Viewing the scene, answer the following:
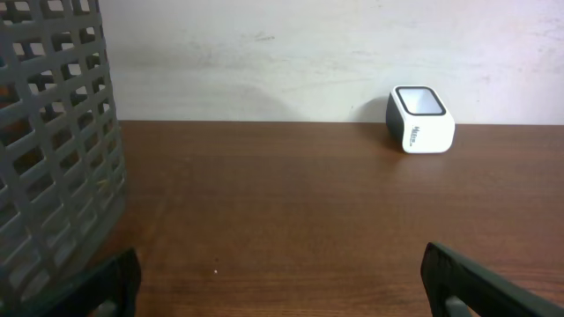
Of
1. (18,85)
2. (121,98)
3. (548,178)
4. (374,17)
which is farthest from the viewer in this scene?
(121,98)

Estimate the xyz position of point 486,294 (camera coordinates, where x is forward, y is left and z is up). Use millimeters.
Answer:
(67, -48, -32)

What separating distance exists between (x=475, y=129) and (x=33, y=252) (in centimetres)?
71.8

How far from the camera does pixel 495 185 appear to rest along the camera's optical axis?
1.392 ft

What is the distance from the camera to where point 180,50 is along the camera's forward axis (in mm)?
569

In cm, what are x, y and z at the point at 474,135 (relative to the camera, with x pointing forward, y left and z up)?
(57.1, -38.5, 4.9)

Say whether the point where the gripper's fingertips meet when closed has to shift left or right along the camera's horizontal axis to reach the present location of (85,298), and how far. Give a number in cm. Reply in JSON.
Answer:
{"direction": "left", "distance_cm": 4.8}

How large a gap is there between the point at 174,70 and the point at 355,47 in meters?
0.368

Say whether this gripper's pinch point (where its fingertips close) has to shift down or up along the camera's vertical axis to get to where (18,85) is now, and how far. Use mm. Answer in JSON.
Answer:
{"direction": "up", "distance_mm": 81}

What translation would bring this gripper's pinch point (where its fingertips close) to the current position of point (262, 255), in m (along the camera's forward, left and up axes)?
(0.214, 0.022, -0.071)

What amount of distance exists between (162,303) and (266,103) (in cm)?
44.4

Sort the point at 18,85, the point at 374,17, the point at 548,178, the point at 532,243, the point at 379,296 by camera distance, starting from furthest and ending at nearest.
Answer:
the point at 374,17 > the point at 548,178 > the point at 532,243 > the point at 379,296 > the point at 18,85

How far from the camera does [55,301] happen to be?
0.061 meters

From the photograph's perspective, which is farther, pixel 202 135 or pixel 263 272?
pixel 202 135

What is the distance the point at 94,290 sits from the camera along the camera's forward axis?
2.86 inches

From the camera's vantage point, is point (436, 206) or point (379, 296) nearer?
point (379, 296)

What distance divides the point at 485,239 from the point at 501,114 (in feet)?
1.386

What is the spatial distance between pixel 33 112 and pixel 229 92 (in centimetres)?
43.2

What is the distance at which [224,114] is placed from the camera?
24.93 inches

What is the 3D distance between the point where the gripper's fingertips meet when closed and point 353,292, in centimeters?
21.1

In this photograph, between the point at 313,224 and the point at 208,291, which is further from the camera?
the point at 313,224

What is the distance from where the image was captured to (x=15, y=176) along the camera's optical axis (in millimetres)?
188

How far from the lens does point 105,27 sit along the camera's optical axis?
54.8 centimetres

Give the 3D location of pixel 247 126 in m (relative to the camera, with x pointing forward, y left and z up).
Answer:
(0.608, 0.076, 0.070)

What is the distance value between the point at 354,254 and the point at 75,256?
0.908ft

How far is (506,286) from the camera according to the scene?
0.067 metres

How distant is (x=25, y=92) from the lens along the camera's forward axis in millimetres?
186
